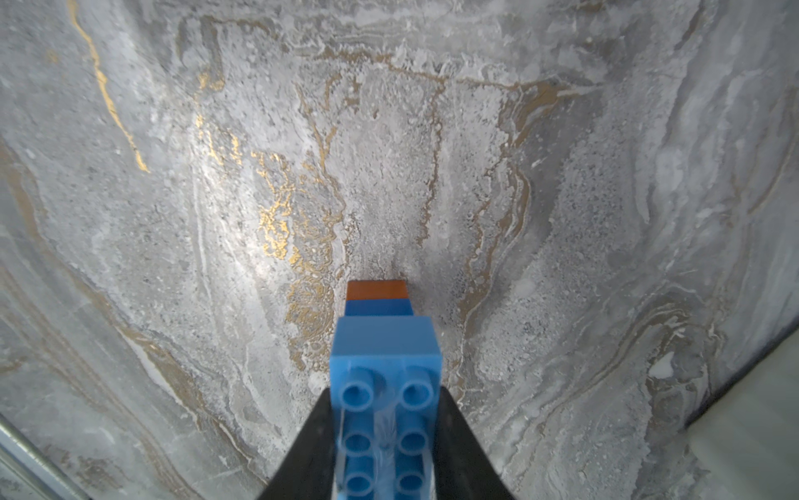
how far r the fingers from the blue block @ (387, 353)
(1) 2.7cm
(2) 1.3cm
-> 1
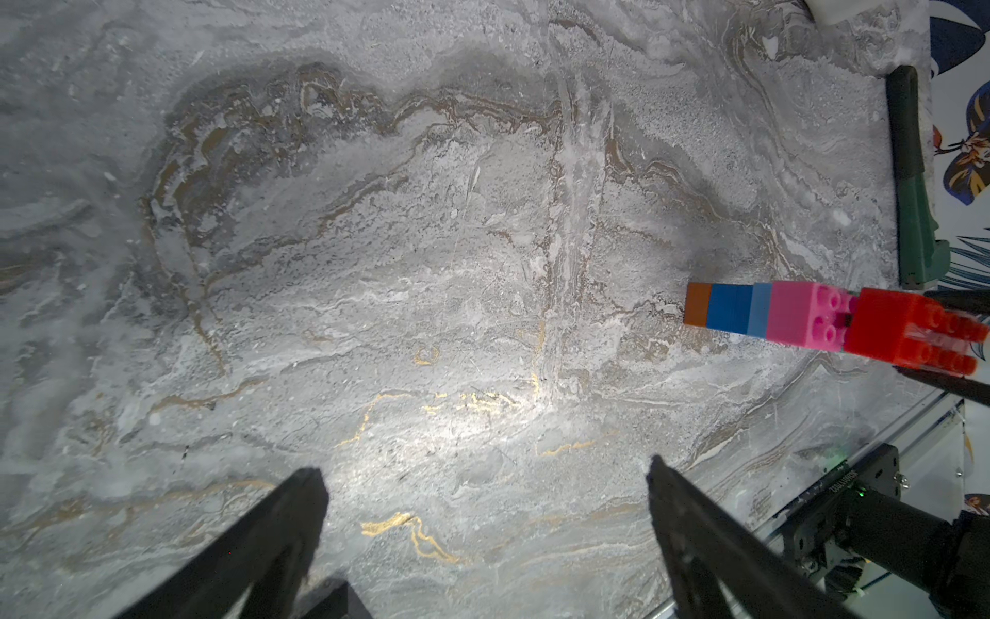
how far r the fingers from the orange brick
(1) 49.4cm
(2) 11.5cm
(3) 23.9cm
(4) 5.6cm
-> 3
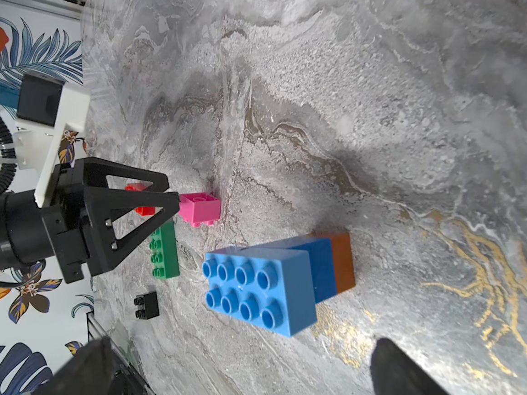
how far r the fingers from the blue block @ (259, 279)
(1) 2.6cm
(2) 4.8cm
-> 2
